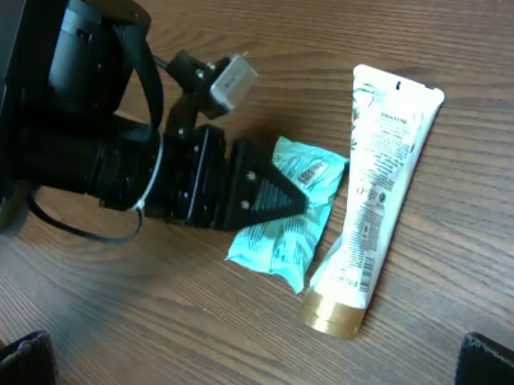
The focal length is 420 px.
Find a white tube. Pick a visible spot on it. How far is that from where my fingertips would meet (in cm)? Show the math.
Where the fingertips would meet: at (252, 355), depth ≈ 9.5 cm
White tube: at (398, 103), depth ≈ 31.5 cm
Forward = object depth - fingertip depth = 31.5 - 9.5 = 22.0 cm
Right of the fingertips ≈ 11.1 cm
Down from the fingertips ≈ -11.1 cm
Distance = √(forward² + right² + down²) = √(22.0² + 11.1² + (-11.1)²) = 27.0 cm
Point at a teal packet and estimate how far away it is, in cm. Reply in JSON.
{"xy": [273, 247], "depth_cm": 35.2}
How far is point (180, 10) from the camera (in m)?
0.525
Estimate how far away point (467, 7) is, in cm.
34.5
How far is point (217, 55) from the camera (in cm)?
47.7
